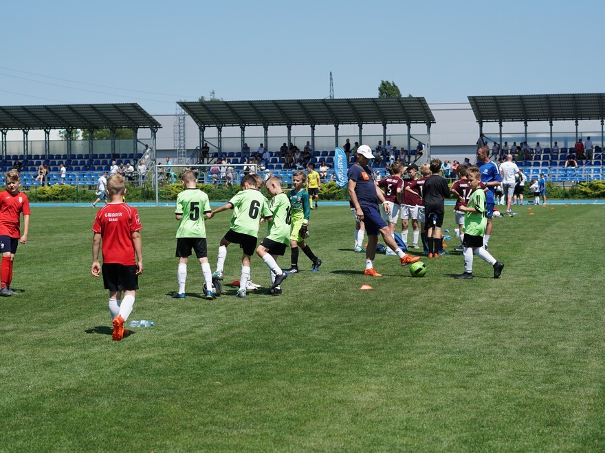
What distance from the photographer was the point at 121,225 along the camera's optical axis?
8928 millimetres

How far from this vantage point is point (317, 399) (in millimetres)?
6505

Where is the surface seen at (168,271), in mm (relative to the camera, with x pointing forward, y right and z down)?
(14877, -2387, 804)

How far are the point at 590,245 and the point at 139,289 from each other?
10.6 meters

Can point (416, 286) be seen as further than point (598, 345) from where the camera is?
Yes

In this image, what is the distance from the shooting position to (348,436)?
5640mm

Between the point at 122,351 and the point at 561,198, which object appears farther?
the point at 561,198

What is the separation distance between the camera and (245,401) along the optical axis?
6446 millimetres

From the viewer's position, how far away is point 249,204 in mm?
11697

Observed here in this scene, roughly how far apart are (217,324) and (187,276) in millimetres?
4651

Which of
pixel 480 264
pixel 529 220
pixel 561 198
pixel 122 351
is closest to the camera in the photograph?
pixel 122 351

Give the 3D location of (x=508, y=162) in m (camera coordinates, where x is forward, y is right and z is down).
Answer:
(27.36, 6.73, -2.10)

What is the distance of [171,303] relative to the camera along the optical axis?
11.3 metres

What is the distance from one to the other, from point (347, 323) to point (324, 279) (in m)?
3.82

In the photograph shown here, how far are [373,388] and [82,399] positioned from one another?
7.61 feet

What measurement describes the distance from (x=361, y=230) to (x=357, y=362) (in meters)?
9.91

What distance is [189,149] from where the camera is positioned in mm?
66421

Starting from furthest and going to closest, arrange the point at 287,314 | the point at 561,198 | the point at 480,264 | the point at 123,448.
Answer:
the point at 561,198 > the point at 480,264 > the point at 287,314 > the point at 123,448

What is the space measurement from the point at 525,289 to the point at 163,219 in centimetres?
1899

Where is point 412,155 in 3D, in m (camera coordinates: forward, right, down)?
(54.25, 7.12, -4.62)

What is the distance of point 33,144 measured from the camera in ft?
205

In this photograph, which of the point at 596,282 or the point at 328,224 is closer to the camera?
the point at 596,282

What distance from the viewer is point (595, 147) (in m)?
52.9
